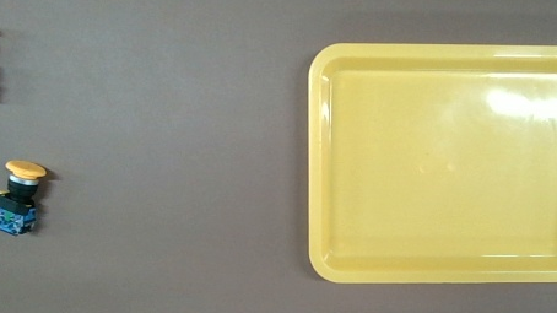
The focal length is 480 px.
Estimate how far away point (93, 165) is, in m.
0.55
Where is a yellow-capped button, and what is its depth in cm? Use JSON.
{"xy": [25, 170], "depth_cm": 52.6}
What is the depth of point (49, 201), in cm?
55.8
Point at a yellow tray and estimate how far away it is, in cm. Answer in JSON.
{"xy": [459, 154], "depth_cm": 55.6}
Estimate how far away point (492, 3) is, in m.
0.53
